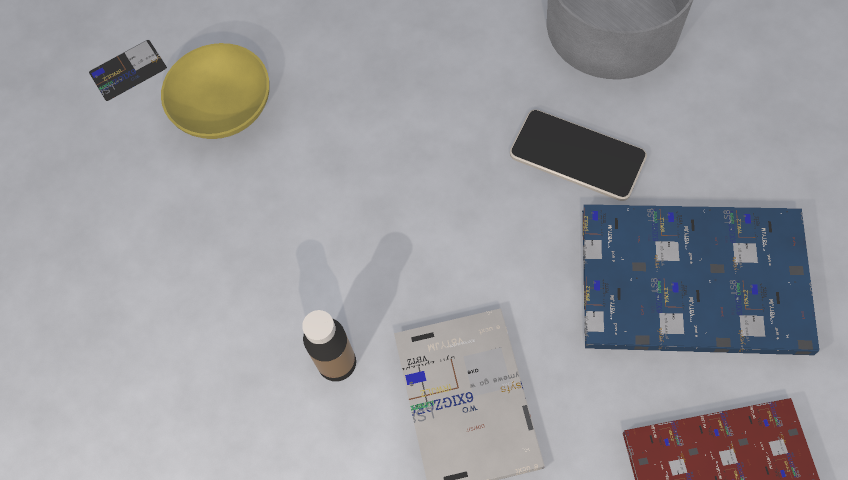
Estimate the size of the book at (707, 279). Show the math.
Real size ≈ 23.8 cm
Opposite edges: (584, 277), (810, 281)
Apparent size = √((810 − 584)² + (281 − 277)²) = 226 px
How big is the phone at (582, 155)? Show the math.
Real size ≈ 14.7 cm
Opposite edges: (519, 131), (637, 177)
Apparent size = √((637 − 519)² + (177 − 131)²) = 127 px
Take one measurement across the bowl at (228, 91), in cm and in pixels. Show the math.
Real size ≈ 12.8 cm
Opposite edges: (161, 91), (268, 91)
Apparent size = 268 − 161 = 107 px
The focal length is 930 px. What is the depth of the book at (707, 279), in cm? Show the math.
Distance = focal length × real size ÷ apparent size = 930 × 23.8 ÷ 226 = 97.9 cm
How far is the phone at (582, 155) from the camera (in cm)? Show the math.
Distance = focal length × real size ÷ apparent size = 930 × 14.7 ÷ 127 = 107.6 cm
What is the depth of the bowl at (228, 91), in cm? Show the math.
Distance = focal length × real size ÷ apparent size = 930 × 12.8 ÷ 107 = 111.3 cm
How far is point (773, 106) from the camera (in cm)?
109.7
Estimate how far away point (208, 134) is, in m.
1.084
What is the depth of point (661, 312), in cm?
98.6
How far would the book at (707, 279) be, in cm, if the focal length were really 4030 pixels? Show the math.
Distance = focal length × real size ÷ apparent size = 4030 × 23.8 ÷ 226 = 424.4 cm
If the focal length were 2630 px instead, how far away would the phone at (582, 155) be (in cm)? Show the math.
Distance = focal length × real size ÷ apparent size = 2630 × 14.7 ÷ 127 = 304.4 cm
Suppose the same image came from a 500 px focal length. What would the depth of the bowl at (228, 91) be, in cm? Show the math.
Distance = focal length × real size ÷ apparent size = 500 × 12.8 ÷ 107 = 59.8 cm
